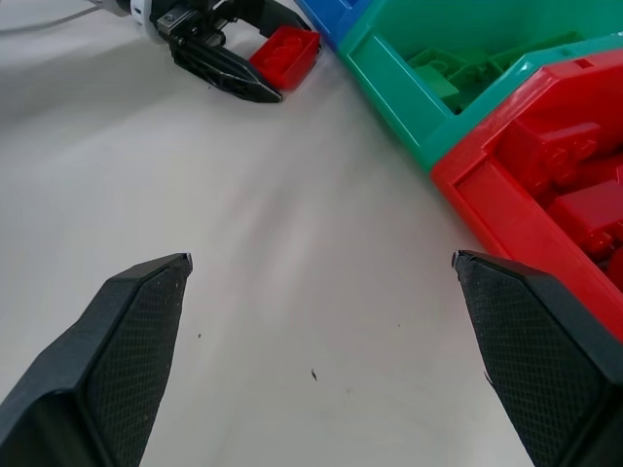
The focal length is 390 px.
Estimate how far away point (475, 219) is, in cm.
18.1
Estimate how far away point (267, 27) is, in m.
0.301
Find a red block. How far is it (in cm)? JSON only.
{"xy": [284, 60], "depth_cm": 27.0}
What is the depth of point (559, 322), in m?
0.064
